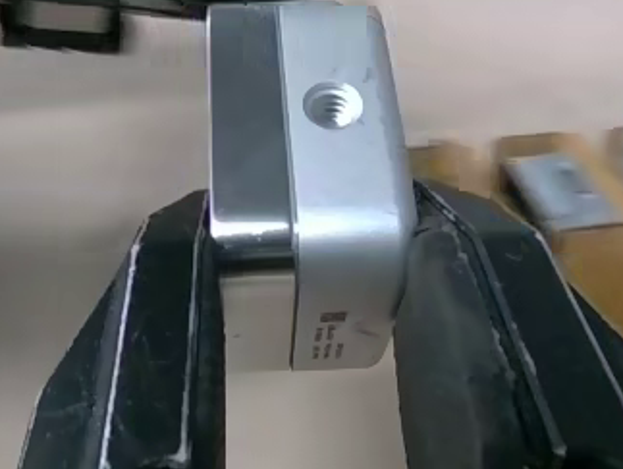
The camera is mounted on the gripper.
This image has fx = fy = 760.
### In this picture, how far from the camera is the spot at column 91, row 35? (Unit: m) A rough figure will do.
0.20 meters.

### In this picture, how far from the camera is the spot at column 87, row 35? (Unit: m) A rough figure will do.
0.20 meters.

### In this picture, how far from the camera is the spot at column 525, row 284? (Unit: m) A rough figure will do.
0.07 meters.

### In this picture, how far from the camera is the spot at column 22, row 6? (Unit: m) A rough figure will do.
0.18 meters.

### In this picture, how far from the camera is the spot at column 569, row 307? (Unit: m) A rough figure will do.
0.07 meters.

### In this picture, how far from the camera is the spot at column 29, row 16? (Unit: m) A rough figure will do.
0.19 meters.

